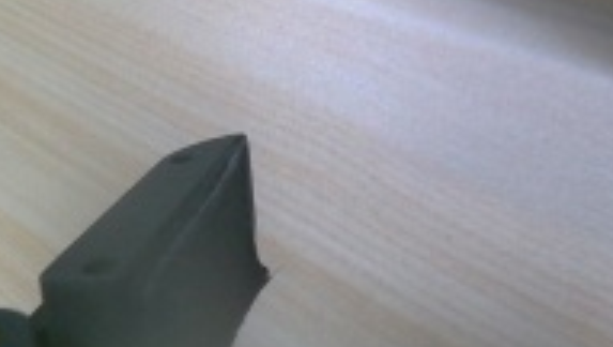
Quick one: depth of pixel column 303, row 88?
Looks like 163 millimeters.
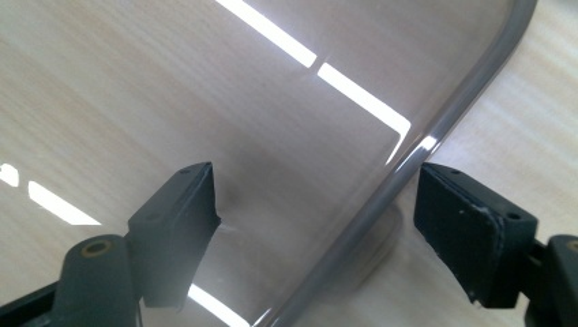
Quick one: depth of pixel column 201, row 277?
Looks like 116 millimeters.
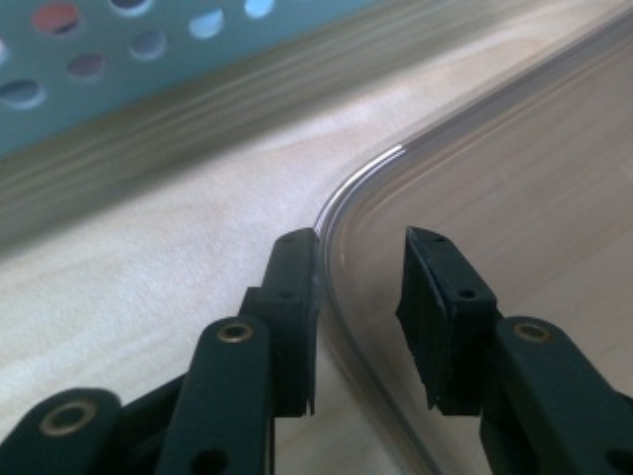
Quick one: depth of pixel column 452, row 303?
Looks like 72 millimeters.
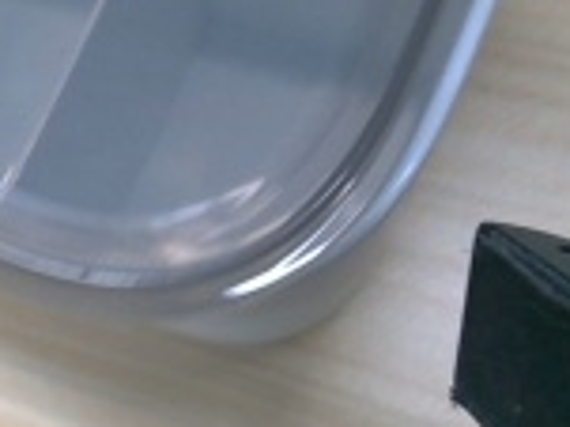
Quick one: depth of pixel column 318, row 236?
Looks like 115 millimeters.
